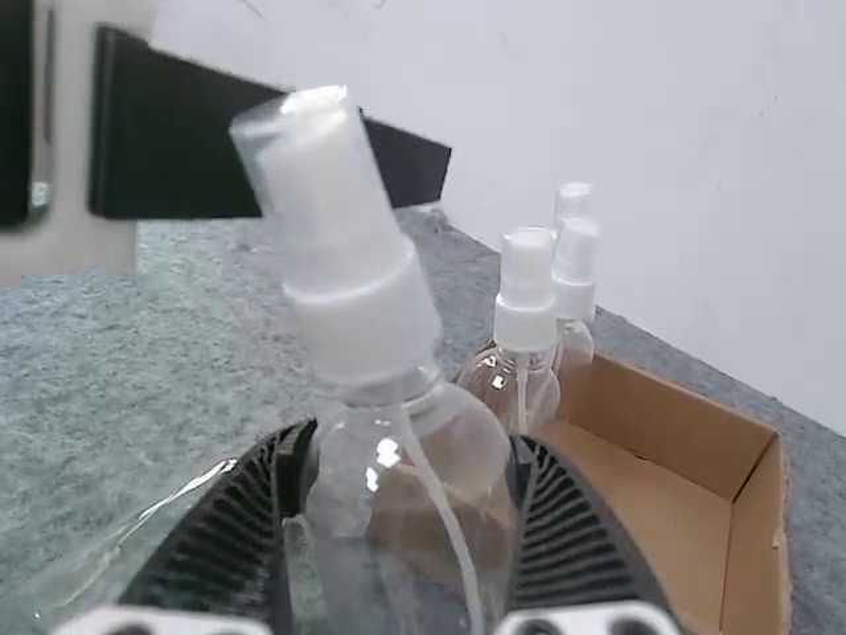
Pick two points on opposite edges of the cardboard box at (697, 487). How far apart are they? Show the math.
Actual size: about 15.1 cm
Edges: (597, 358), (789, 605)
Size in the image = sqrt((789 - 597)^2 + (605 - 358)^2) = 313 px
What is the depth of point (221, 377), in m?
0.328
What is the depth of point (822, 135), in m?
0.381
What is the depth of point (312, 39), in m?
0.650
